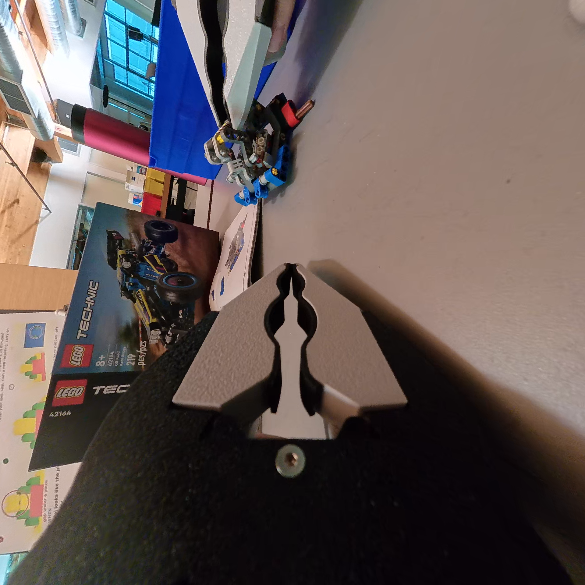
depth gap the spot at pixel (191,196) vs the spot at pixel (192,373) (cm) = 388.1
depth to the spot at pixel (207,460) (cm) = 5.0
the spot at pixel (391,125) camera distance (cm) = 11.3
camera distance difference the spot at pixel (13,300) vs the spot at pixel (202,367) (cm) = 24.8
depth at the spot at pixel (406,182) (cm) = 10.3
